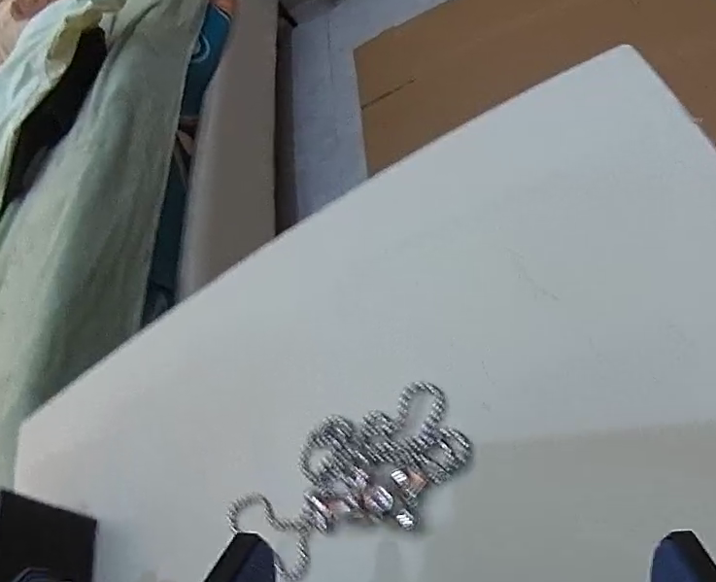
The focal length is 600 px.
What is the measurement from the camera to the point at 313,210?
1.057 metres

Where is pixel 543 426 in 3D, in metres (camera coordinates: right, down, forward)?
(0.054, 0.039, 0.166)

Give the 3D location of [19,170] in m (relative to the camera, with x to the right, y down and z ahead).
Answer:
(-0.448, -0.172, 0.690)

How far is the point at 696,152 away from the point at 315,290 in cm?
15.9

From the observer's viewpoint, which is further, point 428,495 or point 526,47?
point 526,47

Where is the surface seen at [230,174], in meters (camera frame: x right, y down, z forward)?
(-0.189, -0.173, 0.860)

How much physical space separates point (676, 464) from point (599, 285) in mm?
63

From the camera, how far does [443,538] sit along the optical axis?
6.63 inches

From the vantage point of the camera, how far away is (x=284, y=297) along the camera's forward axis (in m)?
0.265

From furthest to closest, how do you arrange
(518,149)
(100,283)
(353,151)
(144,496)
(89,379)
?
(353,151)
(100,283)
(89,379)
(144,496)
(518,149)

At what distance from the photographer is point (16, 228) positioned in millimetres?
649

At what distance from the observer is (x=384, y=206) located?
25.5 centimetres

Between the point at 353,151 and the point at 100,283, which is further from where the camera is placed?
the point at 353,151

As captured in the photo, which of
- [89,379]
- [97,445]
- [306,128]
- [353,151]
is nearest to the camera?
[97,445]

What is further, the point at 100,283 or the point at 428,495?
the point at 100,283

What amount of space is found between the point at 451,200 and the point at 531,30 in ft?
2.977

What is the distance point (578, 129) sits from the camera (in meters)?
0.211

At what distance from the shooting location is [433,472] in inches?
7.10

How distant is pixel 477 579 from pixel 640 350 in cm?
8.2

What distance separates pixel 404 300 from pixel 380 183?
0.067 meters

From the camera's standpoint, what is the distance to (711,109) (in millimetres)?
693

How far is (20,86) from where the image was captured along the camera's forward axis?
0.706 m

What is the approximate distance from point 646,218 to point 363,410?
117 millimetres
